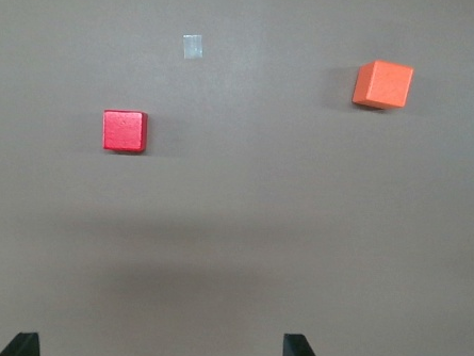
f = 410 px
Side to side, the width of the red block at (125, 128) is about 2.1 in.
